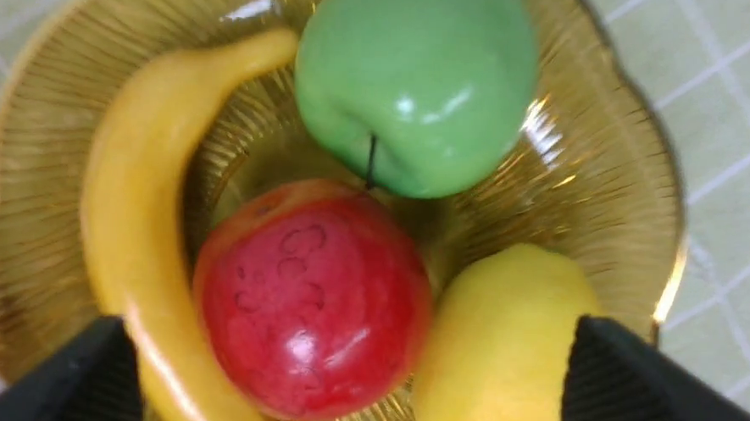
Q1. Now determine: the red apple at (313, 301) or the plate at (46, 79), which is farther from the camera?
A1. The plate is farther.

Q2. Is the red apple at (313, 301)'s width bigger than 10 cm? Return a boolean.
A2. False

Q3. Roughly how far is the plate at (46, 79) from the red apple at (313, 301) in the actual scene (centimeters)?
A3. It's about 12.0 cm.

